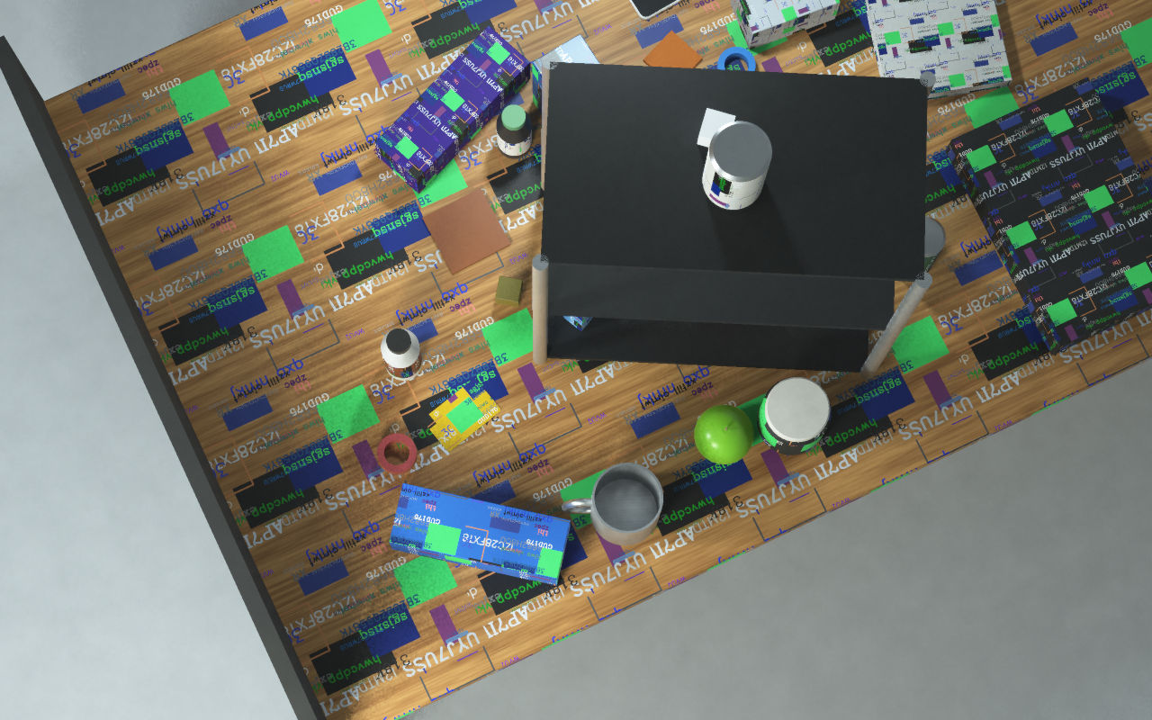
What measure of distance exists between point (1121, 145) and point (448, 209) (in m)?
0.863

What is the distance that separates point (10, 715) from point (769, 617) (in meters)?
1.126

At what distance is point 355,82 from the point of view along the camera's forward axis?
11.283 ft

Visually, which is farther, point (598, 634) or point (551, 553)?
point (598, 634)

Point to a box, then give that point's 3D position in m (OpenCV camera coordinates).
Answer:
[480,534], at (-0.117, 0.213, 3.251)

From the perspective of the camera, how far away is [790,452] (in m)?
3.322

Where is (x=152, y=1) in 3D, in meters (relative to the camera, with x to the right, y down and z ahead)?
(-0.657, -0.556, 4.115)

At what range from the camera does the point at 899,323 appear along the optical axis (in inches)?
119.88

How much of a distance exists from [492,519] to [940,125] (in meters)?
0.784

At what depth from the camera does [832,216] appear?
9.457ft

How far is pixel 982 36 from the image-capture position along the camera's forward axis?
3435 mm

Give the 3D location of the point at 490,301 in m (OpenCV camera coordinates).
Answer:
(-0.110, -0.074, 3.383)

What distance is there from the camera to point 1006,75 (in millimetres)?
3425

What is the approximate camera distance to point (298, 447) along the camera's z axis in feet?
10.964

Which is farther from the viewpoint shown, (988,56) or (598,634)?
(598,634)

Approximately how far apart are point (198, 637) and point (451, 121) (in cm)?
98.8

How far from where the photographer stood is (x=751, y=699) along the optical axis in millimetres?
3911

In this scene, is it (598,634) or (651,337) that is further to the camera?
(598,634)
